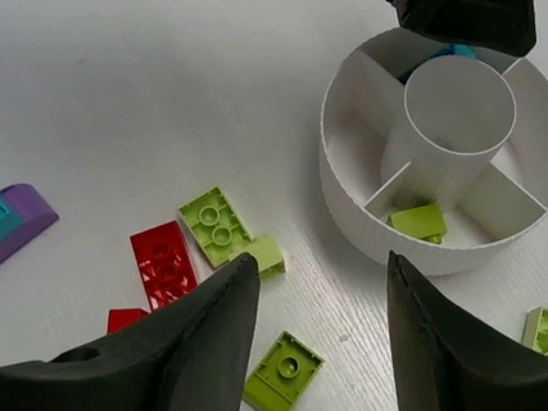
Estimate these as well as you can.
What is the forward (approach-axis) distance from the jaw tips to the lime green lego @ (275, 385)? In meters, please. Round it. 0.03 meters.
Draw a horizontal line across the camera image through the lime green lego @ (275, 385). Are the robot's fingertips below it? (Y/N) N.
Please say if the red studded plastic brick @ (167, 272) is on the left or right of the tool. Left.
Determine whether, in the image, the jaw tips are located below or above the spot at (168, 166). Below.
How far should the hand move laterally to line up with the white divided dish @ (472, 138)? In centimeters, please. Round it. 9 centimeters right.
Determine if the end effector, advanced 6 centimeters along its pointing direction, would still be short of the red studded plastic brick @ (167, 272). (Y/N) Y.
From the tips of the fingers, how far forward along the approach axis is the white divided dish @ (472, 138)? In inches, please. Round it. 6 inches.
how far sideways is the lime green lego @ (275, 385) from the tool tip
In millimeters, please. 35 millimeters left.
